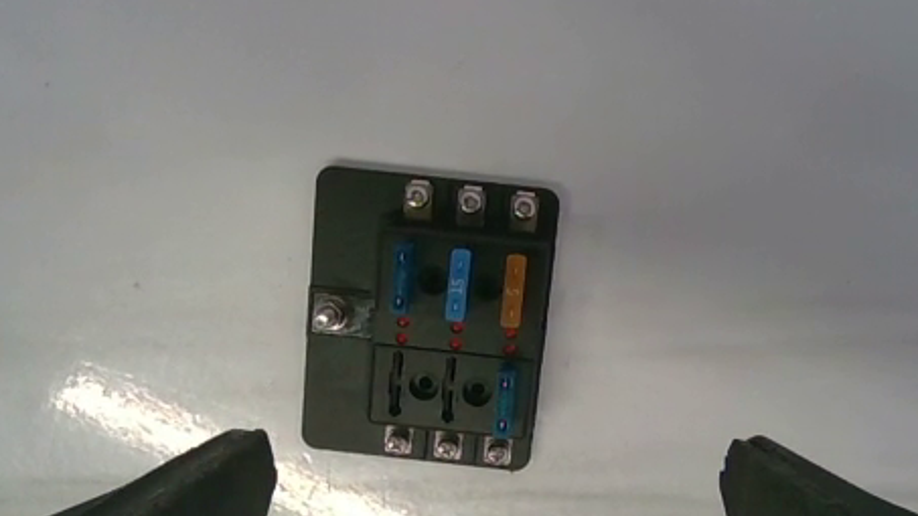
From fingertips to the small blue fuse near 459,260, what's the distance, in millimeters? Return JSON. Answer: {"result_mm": 77}
